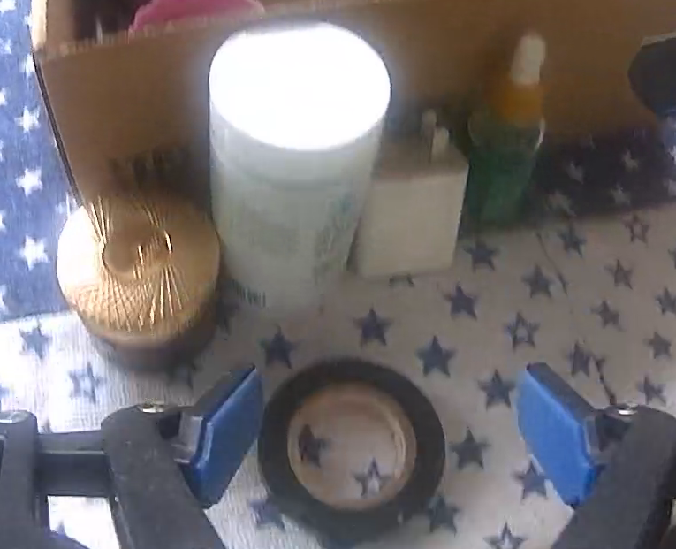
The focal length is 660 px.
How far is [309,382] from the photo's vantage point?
0.234m

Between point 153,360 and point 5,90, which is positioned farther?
point 5,90

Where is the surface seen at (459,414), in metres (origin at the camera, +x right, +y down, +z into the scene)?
(0.046, 0.054, 0.247)

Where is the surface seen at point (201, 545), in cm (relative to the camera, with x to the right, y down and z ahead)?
(-1.5, 3.0, 6.7)

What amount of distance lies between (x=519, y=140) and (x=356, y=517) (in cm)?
15.5

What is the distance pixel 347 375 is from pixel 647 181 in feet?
0.665

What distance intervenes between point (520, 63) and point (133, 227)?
15.1 centimetres

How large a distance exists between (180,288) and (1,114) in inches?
6.48

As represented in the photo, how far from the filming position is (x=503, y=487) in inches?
9.21

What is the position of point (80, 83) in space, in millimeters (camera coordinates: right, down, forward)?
(-79, -56, 184)

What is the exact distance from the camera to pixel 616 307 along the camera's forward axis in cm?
27.9

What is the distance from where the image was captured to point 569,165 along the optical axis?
322 millimetres

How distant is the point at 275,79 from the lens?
17.9 cm

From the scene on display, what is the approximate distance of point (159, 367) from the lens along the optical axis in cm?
23.6

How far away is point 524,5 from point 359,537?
0.197 metres

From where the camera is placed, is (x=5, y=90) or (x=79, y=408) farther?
(x=5, y=90)

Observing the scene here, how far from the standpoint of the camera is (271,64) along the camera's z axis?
182 mm

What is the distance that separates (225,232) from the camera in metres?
0.215

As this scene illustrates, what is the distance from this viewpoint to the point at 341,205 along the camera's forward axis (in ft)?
0.654

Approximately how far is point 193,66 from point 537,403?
144mm
